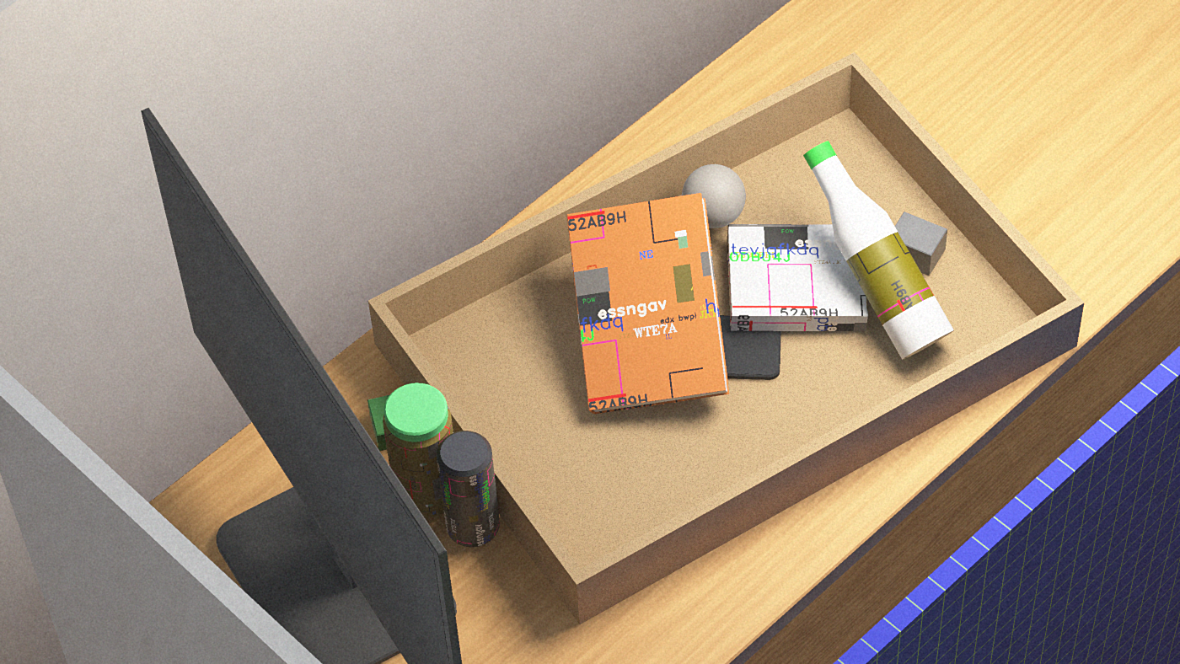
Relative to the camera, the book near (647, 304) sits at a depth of 3.01m.
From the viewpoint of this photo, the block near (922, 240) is 3.09m away.
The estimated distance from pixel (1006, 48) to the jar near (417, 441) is 0.87m.
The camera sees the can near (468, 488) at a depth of 2.85m.
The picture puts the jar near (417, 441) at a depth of 2.85m.
